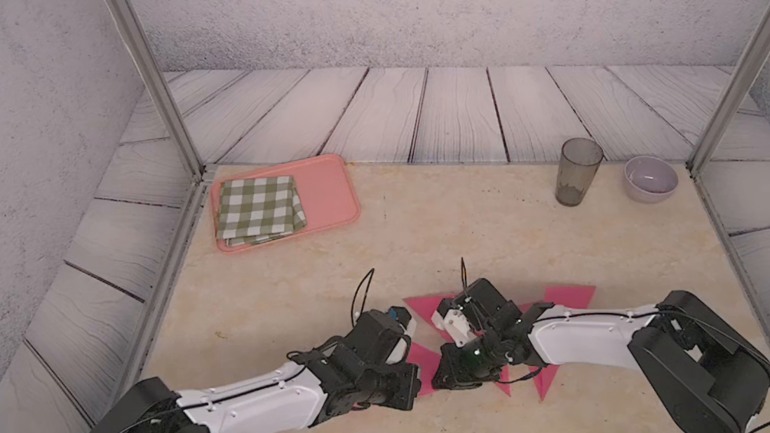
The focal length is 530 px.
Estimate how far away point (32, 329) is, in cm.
74.0
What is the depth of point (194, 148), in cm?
123.1
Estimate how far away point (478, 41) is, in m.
1.044
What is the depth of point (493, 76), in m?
1.103
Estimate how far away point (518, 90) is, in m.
1.136
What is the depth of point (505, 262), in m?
1.071
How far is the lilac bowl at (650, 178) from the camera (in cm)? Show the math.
Opposite edges: (623, 178), (678, 178)
Real size ≈ 11.8 cm
Size in the image = 678 - 623 = 55 px
Distance = focal length * real size / size in the image = 530 * 11.8 / 55 = 113.7 cm
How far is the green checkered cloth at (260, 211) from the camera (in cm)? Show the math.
Opposite edges: (217, 215), (302, 207)
Real size ≈ 18.2 cm
Size in the image = sqrt((302 - 217)^2 + (215 - 207)^2) = 85 px
Distance = focal length * real size / size in the image = 530 * 18.2 / 85 = 113.5 cm
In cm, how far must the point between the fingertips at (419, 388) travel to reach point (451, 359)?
9.6
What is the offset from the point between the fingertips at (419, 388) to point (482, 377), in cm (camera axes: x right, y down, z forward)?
9.7, -3.6, -5.4
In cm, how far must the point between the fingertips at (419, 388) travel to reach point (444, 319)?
11.8
